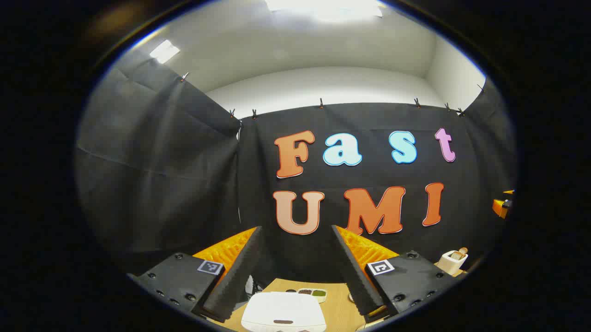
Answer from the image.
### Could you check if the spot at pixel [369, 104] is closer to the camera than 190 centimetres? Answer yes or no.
Yes

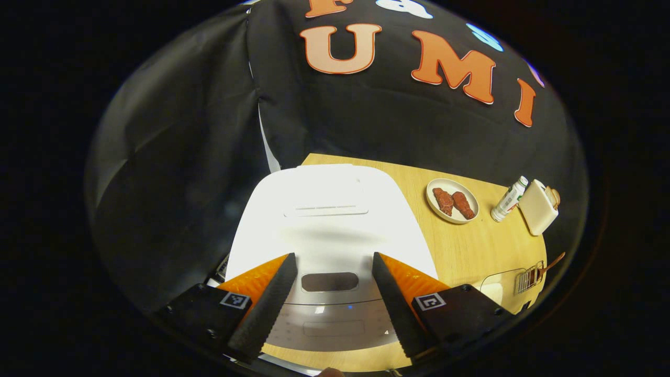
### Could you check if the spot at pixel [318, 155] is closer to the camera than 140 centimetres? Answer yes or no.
Yes

